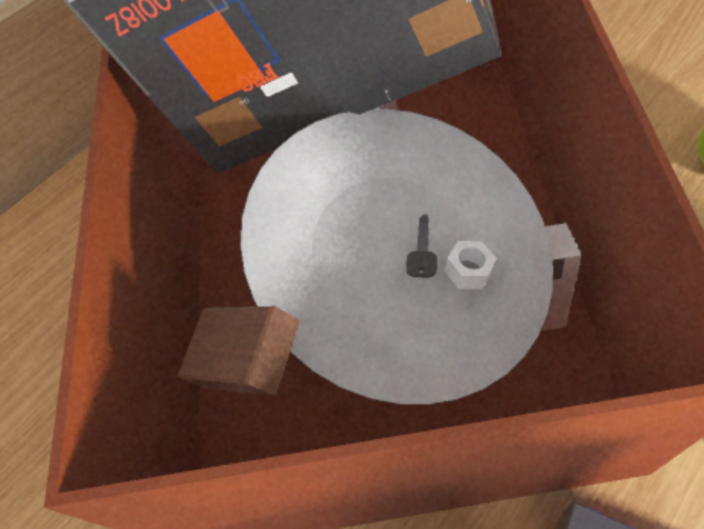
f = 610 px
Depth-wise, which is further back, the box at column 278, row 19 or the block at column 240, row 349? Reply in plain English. From the camera's viewpoint, the farther of the box at column 278, row 19 and the block at column 240, row 349 is the box.
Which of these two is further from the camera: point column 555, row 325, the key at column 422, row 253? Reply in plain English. Measured from the camera, the farther of point column 555, row 325 and the key at column 422, row 253 is point column 555, row 325.
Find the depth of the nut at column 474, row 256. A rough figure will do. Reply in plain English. From the lens, the nut at column 474, row 256 is about 37 cm away.
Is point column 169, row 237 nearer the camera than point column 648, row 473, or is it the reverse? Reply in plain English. In the comparison between point column 169, row 237 and point column 648, row 473, the closer to the camera is point column 648, row 473.
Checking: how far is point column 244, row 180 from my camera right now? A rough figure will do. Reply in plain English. From the lens, point column 244, row 180 is about 54 cm away.
